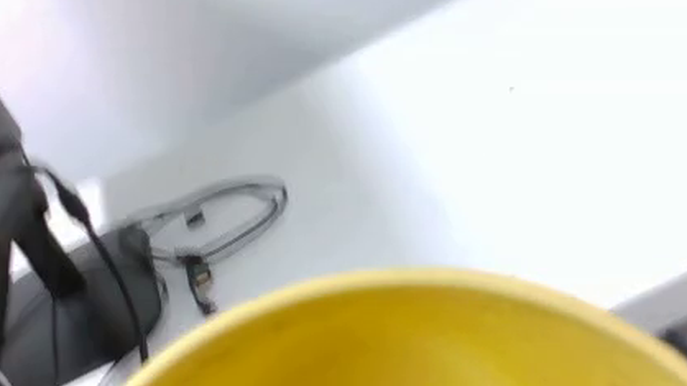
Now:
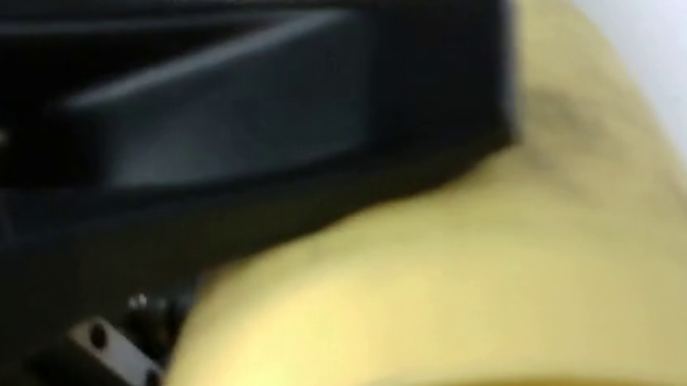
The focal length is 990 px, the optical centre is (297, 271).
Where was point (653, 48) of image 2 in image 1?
[385, 130]
